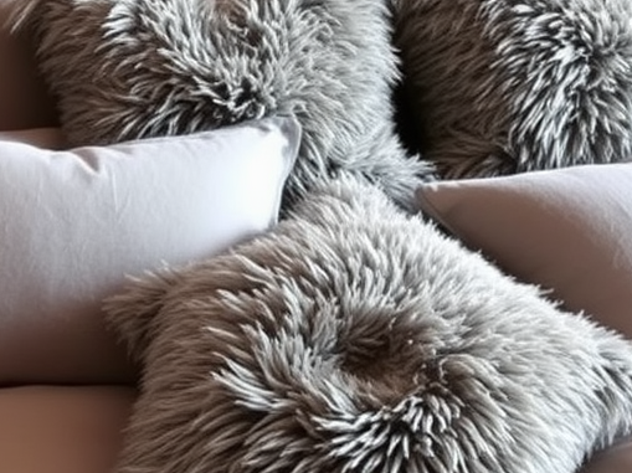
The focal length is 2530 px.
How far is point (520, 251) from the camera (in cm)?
296.7
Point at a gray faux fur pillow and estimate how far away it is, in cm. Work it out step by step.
Location: (365, 412)
Edges: (138, 396), (615, 435)
Size in pixels = √((615 - 138)² + (435 - 396)²) = 479 px
Real size ≈ 51.2 cm
Depth = focal length · real size / size in pixels = 2530 · 51.2 / 479 = 270.4 cm
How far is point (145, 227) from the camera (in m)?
2.919
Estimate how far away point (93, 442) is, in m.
2.827
